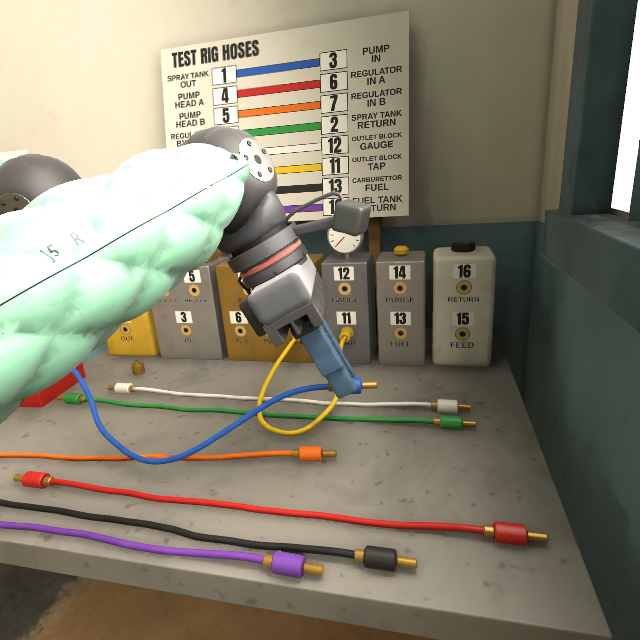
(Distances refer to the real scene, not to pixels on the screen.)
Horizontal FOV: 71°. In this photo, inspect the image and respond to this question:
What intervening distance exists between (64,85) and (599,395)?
1030 mm

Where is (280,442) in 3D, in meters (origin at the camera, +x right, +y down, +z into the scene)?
(-0.046, 0.142, 0.517)

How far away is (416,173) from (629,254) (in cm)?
52.3

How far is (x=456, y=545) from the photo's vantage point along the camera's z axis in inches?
14.18

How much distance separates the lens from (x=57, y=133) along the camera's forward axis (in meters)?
0.90

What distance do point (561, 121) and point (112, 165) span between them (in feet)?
2.63

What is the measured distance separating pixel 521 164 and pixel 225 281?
20.32 inches

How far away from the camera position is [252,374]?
70.0 cm

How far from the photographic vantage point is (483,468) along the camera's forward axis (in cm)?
44.7

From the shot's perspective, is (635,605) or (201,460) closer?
(635,605)

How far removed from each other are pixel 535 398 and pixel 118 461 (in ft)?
2.10

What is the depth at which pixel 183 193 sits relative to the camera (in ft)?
0.93

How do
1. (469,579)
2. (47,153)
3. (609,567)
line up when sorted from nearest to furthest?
(469,579), (609,567), (47,153)

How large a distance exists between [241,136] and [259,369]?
0.43 m

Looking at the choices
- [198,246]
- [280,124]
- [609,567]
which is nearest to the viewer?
[198,246]

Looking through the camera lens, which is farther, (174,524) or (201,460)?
(201,460)

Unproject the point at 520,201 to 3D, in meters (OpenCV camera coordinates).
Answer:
(0.335, -0.198, 0.743)

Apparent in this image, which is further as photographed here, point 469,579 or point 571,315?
point 571,315

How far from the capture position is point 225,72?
74.4 cm

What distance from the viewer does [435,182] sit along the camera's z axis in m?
0.76

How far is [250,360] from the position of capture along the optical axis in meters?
0.75

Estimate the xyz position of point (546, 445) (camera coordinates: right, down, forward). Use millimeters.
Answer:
(345, 191, 677)

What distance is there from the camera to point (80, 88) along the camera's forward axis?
0.86 meters
